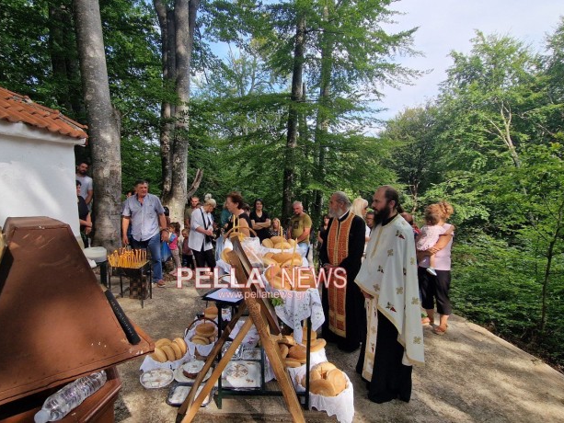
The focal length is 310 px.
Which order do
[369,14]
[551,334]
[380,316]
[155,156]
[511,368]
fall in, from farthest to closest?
1. [155,156]
2. [369,14]
3. [551,334]
4. [511,368]
5. [380,316]

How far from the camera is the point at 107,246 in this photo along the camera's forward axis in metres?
5.85

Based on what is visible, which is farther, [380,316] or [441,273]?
[441,273]

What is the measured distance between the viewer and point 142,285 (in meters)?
4.80

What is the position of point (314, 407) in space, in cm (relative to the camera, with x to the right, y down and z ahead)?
(27, 179, 284)

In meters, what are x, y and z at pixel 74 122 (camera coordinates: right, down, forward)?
(-3.35, -1.42, 4.60)

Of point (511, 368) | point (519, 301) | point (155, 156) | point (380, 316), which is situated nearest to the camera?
point (380, 316)

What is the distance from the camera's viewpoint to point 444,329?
4.80m

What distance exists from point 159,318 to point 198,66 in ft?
33.7

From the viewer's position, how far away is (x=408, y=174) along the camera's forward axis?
22.8 metres

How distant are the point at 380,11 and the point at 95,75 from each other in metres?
7.82

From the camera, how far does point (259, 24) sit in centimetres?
907

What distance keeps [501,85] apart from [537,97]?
1912mm

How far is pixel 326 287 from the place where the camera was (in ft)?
13.7

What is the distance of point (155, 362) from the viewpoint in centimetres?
320

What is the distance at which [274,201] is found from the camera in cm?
1241

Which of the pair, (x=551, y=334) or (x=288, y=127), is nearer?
(x=551, y=334)

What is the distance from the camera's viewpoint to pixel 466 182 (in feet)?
53.8

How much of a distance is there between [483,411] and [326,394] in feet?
5.34

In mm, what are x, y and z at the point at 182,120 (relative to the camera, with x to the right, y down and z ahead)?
(-2851, -2553, 8392)

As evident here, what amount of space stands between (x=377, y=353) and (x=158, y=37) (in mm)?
11676

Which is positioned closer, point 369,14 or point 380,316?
point 380,316

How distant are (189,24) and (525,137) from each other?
15.6m
